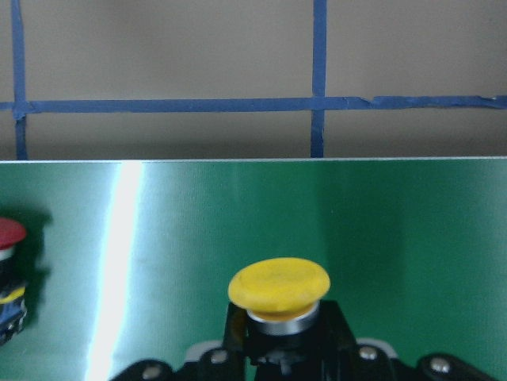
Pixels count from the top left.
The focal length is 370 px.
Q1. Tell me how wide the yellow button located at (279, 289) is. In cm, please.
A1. 4.0 centimetres

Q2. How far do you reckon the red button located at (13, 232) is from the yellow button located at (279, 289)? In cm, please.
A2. 18.5 centimetres

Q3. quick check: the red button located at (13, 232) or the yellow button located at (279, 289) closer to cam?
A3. The yellow button

